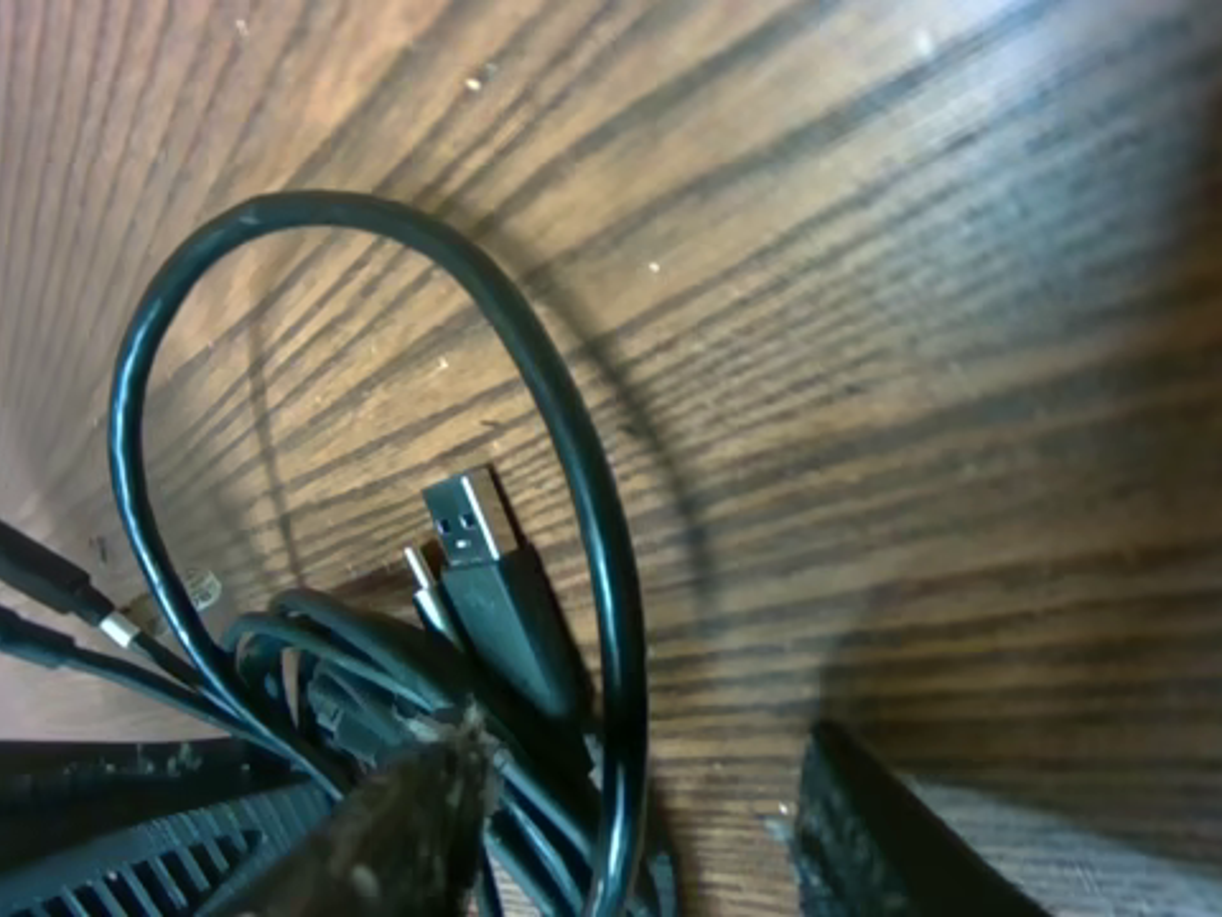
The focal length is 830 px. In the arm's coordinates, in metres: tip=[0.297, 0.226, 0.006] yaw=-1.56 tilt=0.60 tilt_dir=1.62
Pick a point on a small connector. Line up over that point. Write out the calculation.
Small connector: pixel (495, 584)
Going straight down, the gripper lands at: (723, 675)
Offset right in the image ≈ -0.036 m
Offset up in the image ≈ 0.003 m
Image right, in the arm's axes = (cos(yaw), sin(yaw)) = (cos(-1.56), sin(-1.56)) = (0.011, -1.000)
Image up, in the arm's axes = (-sin(yaw), cos(yaw)) = (1.000, 0.011)
Move = offset right * image right + offset up * image up = -0.036 * (0.011, -1.000) + 0.003 * (1.000, 0.011) = (0.003, 0.036) m
Target = tip + move = (0.297, 0.226) + (0.003, 0.036) = (0.300, 0.262) m
Length of the move = sqrt(0.003^2 + 0.036^2) = 0.036 m
Lined up before moving (within 0.02 m)? 0.036 >= 0.02, so no
